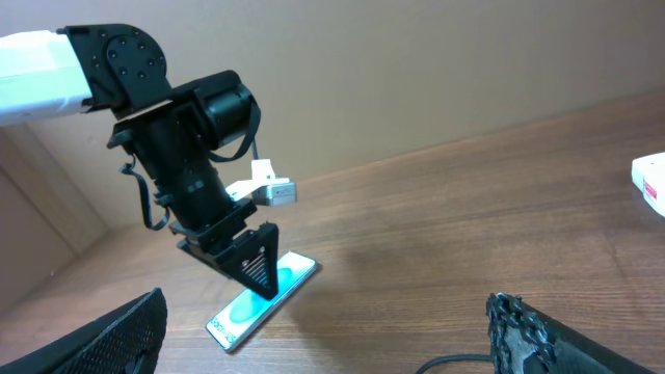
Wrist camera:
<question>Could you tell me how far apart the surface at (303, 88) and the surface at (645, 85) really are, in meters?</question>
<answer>roughly 0.52 m</answer>
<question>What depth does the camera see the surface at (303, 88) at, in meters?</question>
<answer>Estimated at 0.61 m.</answer>
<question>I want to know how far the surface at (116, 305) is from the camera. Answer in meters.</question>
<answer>0.56 m.</answer>
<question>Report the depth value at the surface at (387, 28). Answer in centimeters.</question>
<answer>That's 53 cm.</answer>
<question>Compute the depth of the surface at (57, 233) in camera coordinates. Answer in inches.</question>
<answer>I'd say 34 in.</answer>
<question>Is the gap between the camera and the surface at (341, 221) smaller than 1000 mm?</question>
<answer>yes</answer>
